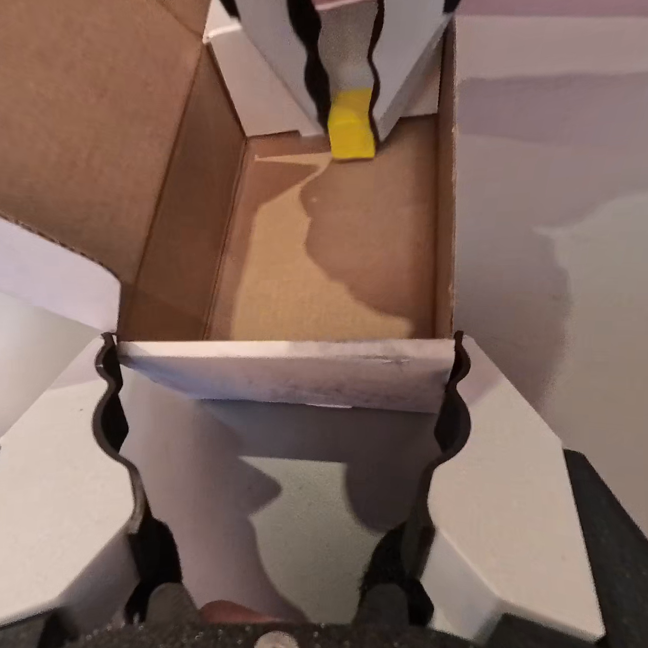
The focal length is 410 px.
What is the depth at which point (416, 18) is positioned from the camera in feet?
0.475

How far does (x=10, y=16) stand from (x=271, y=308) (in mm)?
129

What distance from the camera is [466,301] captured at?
174 mm

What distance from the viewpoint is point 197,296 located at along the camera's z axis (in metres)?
0.179

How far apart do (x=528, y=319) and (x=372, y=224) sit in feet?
0.255

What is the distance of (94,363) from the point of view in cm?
10.4

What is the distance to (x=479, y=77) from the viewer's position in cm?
23.2

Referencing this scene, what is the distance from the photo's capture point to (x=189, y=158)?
0.589ft

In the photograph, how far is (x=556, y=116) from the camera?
210 mm

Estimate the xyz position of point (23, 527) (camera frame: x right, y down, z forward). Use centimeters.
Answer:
(-5.1, 3.4, 6.1)

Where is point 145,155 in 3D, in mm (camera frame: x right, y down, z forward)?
(-69, -62, 157)

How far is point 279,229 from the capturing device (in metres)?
0.207

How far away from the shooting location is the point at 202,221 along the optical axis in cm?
18.7

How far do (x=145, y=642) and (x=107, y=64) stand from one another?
181mm

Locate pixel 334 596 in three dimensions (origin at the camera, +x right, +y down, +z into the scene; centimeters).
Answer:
(0.3, 9.2, 12.9)
